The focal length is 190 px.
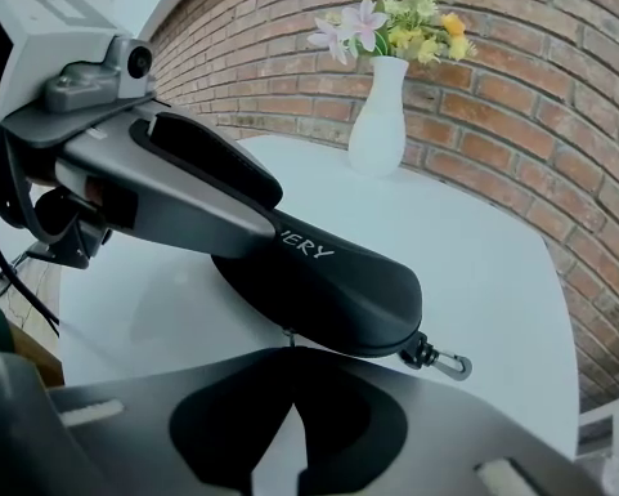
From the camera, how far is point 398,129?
0.290 metres

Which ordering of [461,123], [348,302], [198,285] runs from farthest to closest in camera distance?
[461,123] > [198,285] > [348,302]

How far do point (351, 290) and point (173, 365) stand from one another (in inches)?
4.99

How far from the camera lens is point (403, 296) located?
0.096m

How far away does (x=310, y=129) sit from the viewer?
0.515m

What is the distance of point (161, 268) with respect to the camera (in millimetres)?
158

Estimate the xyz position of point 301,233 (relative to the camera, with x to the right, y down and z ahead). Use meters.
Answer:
(-0.004, -0.008, 0.111)

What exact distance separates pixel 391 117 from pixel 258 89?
51.5cm

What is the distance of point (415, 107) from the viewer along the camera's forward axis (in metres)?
0.333

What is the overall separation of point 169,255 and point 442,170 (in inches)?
19.76

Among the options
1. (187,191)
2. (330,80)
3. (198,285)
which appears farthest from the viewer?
(330,80)

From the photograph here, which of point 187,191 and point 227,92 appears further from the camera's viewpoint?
point 227,92

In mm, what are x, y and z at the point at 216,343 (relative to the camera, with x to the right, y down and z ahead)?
(-64, 66, 118)

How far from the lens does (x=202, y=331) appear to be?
0.122 m

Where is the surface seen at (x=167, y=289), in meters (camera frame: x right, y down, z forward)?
(-0.123, 0.035, 0.143)

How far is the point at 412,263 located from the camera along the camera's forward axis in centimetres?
18.7

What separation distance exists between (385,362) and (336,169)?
341mm

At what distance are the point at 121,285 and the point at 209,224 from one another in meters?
0.159

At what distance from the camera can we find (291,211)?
243 millimetres

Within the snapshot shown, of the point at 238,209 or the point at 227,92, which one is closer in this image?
the point at 238,209

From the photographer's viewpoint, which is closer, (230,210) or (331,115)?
(230,210)

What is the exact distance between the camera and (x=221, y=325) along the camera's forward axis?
5.04 inches

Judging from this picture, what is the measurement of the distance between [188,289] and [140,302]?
0.148 feet
